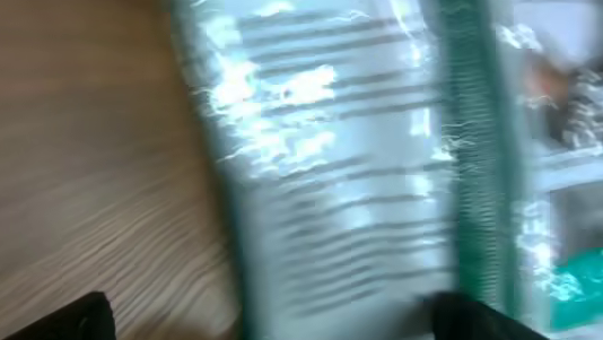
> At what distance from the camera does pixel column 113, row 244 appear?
~13.0 inches.
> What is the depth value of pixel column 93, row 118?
~13.9 inches.
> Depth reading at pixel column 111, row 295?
~12.3 inches.
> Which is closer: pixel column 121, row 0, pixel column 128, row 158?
Pixel column 128, row 158.
